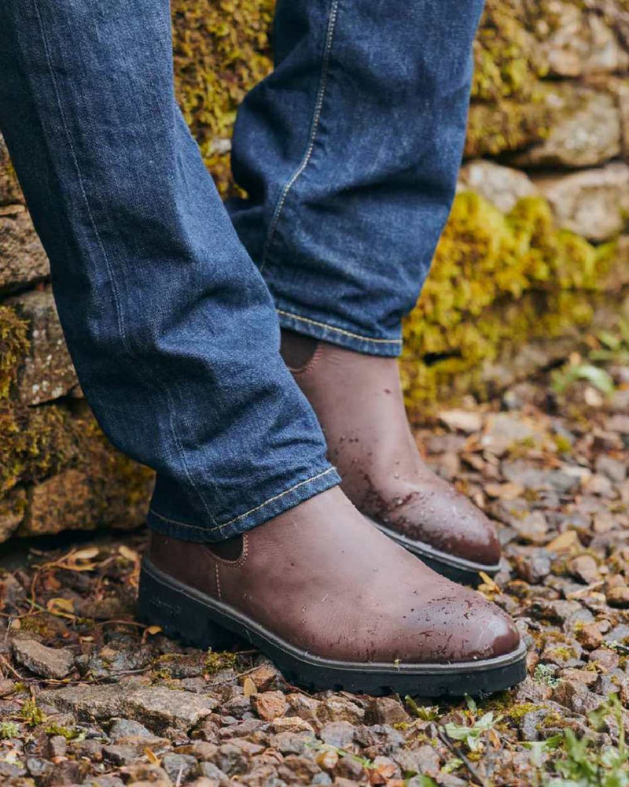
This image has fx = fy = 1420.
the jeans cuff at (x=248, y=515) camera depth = 1057 mm
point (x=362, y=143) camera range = 1177 mm
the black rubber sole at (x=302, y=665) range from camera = 1049 mm
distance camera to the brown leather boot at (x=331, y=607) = 1048 mm
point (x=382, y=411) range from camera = 1221 mm
